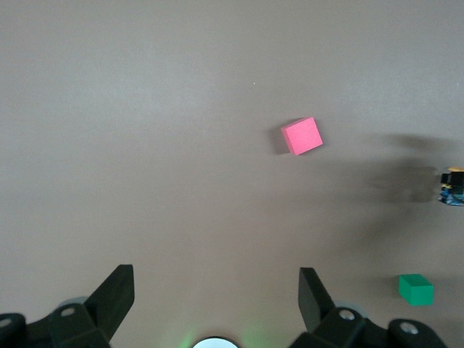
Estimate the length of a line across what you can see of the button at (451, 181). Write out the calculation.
Physical span ≈ 7.5 cm
Endpoints: (451, 167), (451, 205)
Apparent span = 205 − 167 = 38 px
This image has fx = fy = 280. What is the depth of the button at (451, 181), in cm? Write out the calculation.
Distance from the camera = focal length × physical span / apparent span = 280 × 7.5 / 38 = 55.3 cm
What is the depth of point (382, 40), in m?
0.580
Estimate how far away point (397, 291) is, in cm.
68.6
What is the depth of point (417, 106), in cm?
60.4
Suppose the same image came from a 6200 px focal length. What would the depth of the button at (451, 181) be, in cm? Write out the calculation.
Distance from the camera = focal length × physical span / apparent span = 6200 × 7.5 / 38 = 1223.7 cm
